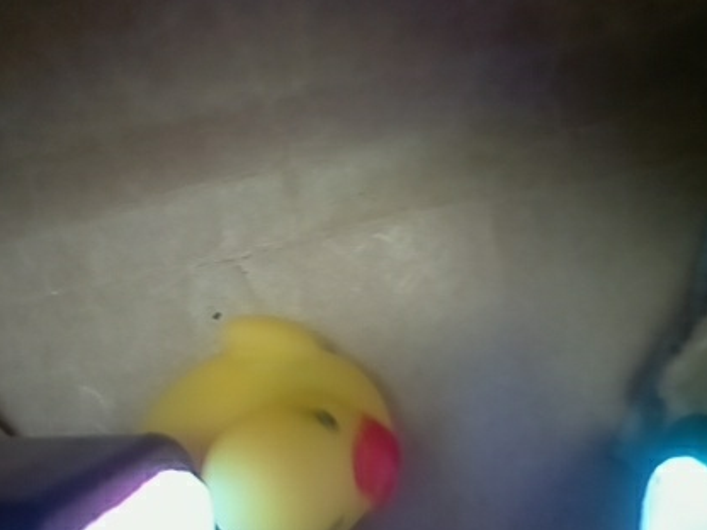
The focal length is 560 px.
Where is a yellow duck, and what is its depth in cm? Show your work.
Position in the image: (286, 430)
Edge pixels: (210, 490), (372, 384)
Apparent span = sqrt((372 - 210)**2 + (490 - 384)**2) = 194 px
Actual span ~ 2.7 cm
Distance = focal length * actual span / apparent span = 560 * 2.7 / 194 = 7.8 cm
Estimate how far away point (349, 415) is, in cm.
8.2
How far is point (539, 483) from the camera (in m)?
0.087
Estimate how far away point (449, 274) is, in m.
0.089
